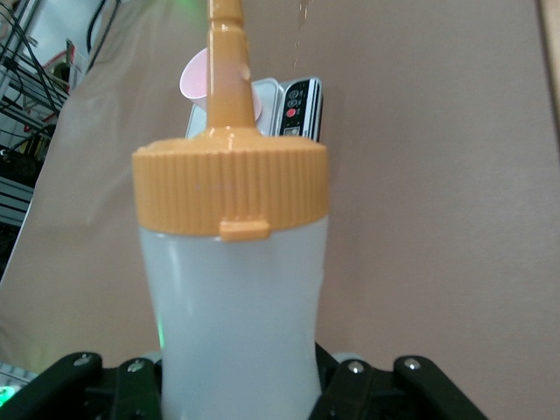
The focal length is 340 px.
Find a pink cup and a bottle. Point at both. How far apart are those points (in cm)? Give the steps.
Pink cup: at (193, 78), depth ~ 38.7 cm
Bottle: at (232, 200), depth ~ 7.5 cm
Gap in the image plane ~ 17.6 cm
Depth gap = 38.7 - 7.5 = 31.2 cm
Distance = sqrt(gap in the image plane**2 + depth gap**2) = sqrt(17.6**2 + 31.2**2) = 35.8 cm
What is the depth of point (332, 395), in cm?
9.3
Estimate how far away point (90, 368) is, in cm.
10.0
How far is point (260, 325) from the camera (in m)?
0.087
